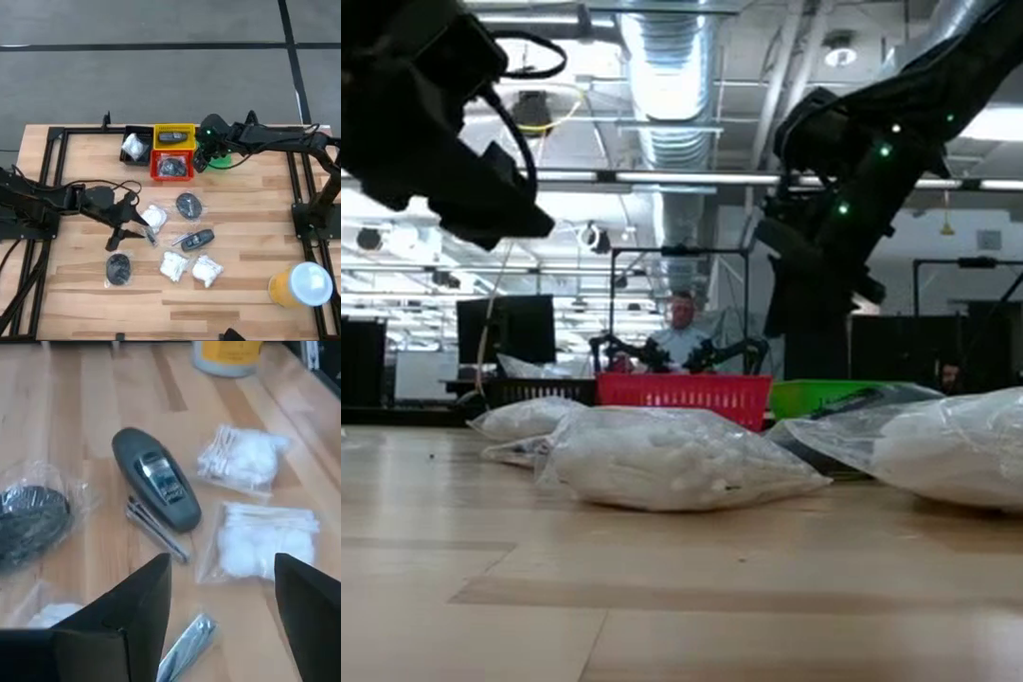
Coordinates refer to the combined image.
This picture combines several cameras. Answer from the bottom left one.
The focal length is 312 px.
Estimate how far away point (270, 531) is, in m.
0.256
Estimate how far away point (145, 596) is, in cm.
7.1
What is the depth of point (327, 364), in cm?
63.2
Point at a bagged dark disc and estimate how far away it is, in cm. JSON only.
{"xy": [6, 524], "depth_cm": 25.3}
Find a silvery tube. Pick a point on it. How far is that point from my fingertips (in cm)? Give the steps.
Where the fingertips would meet: pixel (228, 566), depth ≈ 11.0 cm
Silvery tube: pixel (183, 646), depth ≈ 21.0 cm
Ahead = object depth - fingertip depth = 21.0 - 11.0 = 10.0 cm
Right of the fingertips ≈ -2.1 cm
Down from the fingertips ≈ 7.1 cm
Distance = √(ahead² + right² + down²) = √(10.0² + (-2.1)² + 7.1²) = 12.4 cm
